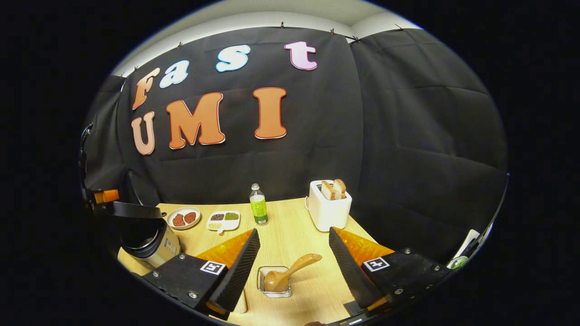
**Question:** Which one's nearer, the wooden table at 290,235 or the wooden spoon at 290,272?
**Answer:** Of the wooden table at 290,235 and the wooden spoon at 290,272, the lower depth value goes to the wooden spoon.

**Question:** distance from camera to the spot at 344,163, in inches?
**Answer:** Seen from the camera, the spot at 344,163 lies at a depth of 33.9 in.

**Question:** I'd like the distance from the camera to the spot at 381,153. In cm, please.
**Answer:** The depth of the spot at 381,153 is 68.9 cm.

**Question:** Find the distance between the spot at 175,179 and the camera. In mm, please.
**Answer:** In camera coordinates, the spot at 175,179 has a depth of 686 mm.

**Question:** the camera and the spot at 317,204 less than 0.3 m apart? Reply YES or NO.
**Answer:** NO

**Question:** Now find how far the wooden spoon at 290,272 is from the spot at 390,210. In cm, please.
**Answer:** The 3D distance between the spot at 390,210 and the wooden spoon at 290,272 comes to 67.9 cm.

